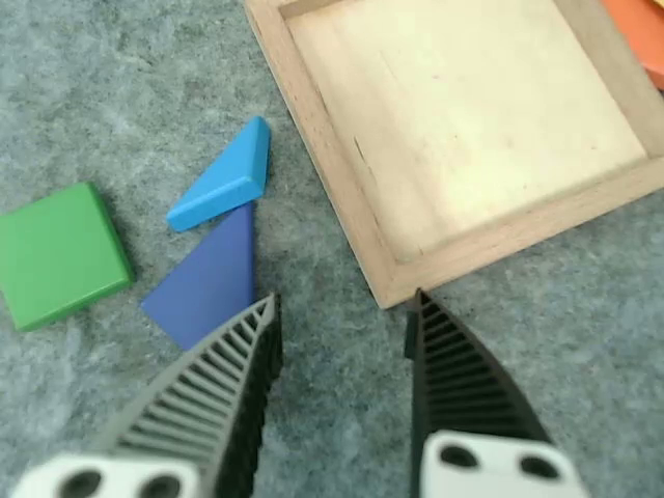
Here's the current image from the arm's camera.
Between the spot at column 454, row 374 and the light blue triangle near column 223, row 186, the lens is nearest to the spot at column 454, row 374.
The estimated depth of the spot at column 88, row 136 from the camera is 6 inches.
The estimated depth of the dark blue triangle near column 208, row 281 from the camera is 6 inches.
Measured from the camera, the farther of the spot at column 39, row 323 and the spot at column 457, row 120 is the spot at column 457, row 120.
